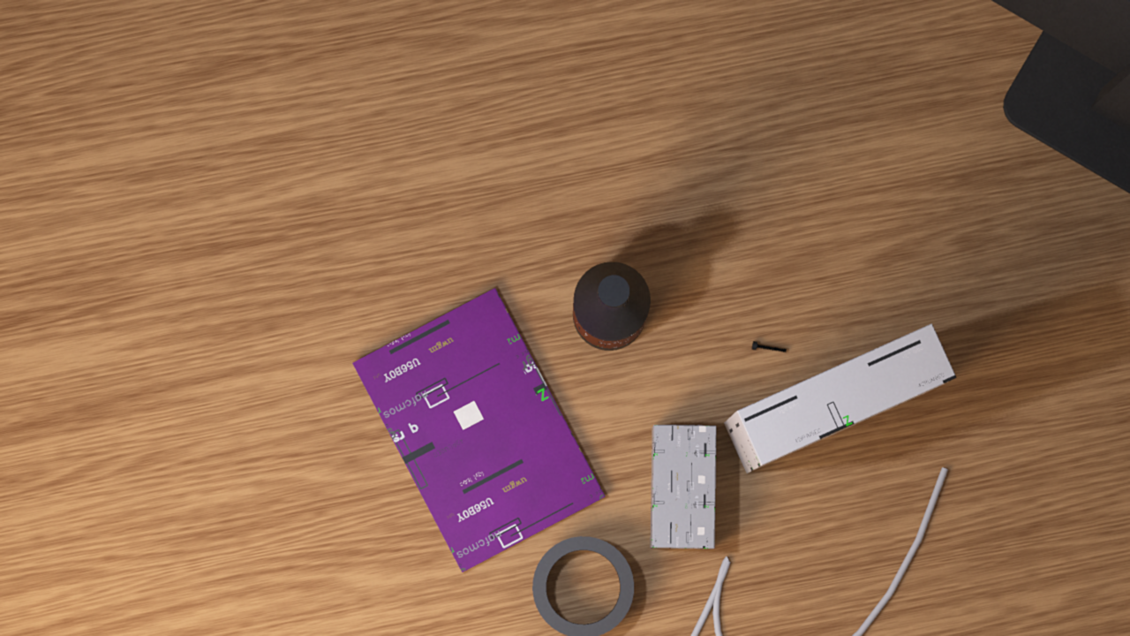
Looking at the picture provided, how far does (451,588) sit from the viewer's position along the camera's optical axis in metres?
3.648

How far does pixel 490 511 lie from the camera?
3.636 m

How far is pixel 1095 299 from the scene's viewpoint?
367.1 cm

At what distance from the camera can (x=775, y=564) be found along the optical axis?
3650 mm

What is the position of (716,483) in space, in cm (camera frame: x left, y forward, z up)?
(-15.6, 365.6, -17.1)

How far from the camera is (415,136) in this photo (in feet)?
12.079

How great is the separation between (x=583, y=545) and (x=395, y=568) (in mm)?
201

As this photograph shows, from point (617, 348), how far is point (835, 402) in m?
0.327

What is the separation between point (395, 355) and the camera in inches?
143.61

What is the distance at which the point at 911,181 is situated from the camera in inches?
144.85

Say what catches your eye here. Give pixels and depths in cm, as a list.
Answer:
- bottle [611,306]: 336.7 cm
- box [839,398]: 339.2 cm

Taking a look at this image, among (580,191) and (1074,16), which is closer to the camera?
(1074,16)

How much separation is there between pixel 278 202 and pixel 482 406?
301mm

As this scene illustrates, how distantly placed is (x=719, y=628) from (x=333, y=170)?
0.619m

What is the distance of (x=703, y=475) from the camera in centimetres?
358.5

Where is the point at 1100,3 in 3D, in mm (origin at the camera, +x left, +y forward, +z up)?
(-504, 3338, 296)
